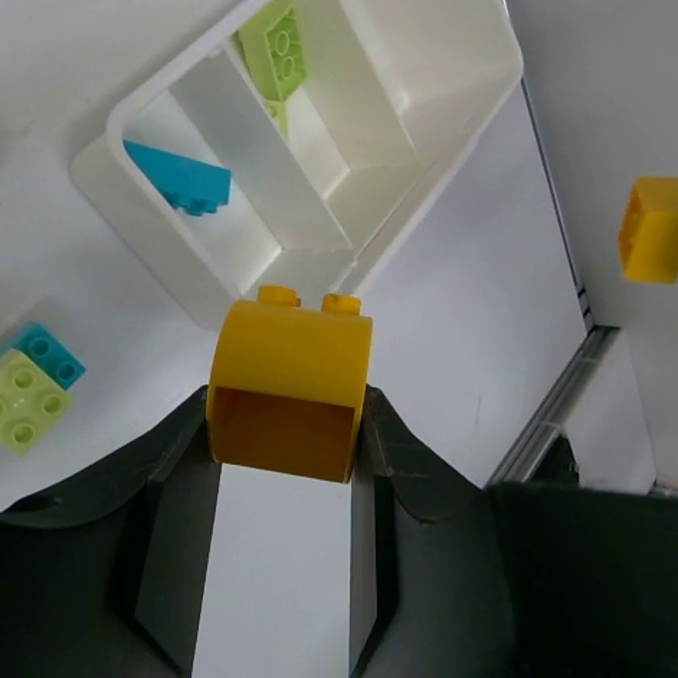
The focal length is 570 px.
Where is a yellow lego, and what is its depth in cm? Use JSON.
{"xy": [662, 220], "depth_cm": 21.0}
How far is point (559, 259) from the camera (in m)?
0.624
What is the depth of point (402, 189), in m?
0.349
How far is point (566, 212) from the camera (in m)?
0.646
